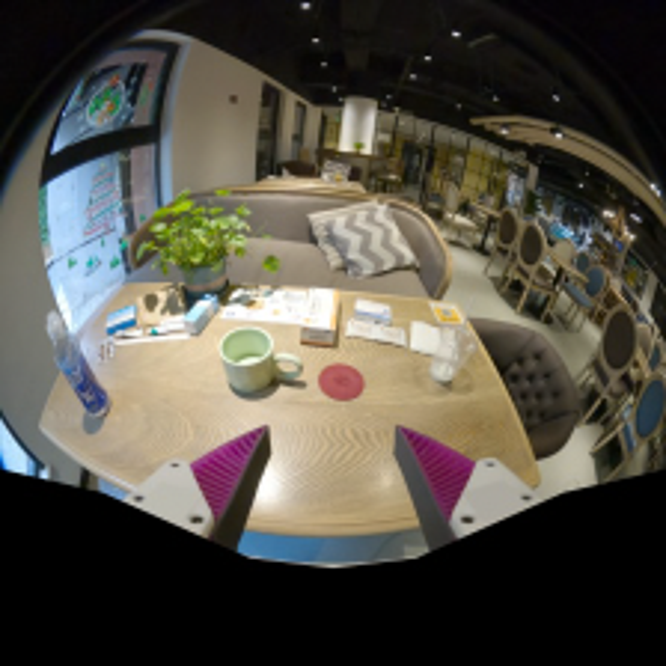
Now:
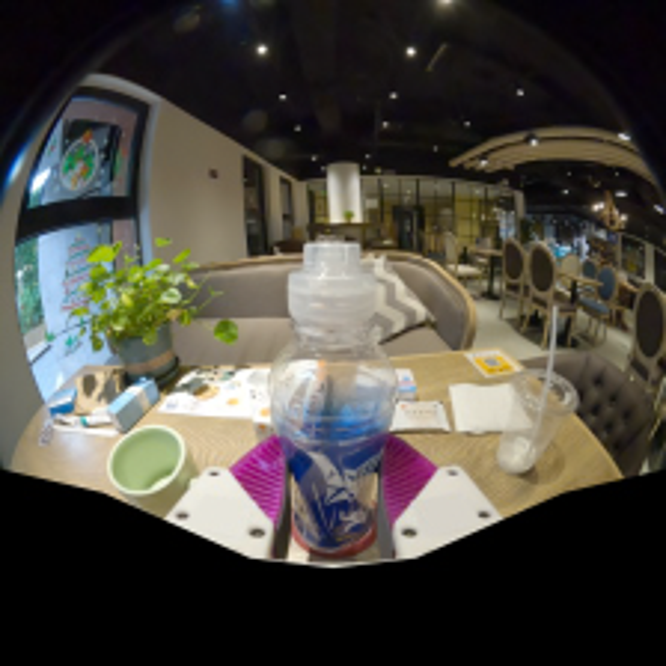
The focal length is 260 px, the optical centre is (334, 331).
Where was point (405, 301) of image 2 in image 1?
[397, 246]
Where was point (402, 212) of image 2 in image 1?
[413, 148]
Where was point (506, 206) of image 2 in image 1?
[519, 173]
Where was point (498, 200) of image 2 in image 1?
[511, 166]
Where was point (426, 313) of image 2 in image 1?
[413, 259]
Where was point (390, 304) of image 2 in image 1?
[384, 246]
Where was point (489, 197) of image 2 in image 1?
[503, 160]
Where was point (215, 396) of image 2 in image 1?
[262, 308]
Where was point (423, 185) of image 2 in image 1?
[439, 132]
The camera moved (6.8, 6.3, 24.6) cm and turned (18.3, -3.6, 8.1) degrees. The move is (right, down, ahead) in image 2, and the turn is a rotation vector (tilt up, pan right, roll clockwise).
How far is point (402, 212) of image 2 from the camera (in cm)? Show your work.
In image 1: (413, 148)
Lens distortion: too large to triangulate
Depth ≈ 560.6 cm
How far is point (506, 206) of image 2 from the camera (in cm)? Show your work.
In image 1: (519, 173)
Lens distortion: too large to triangulate
Depth ≈ 485.2 cm
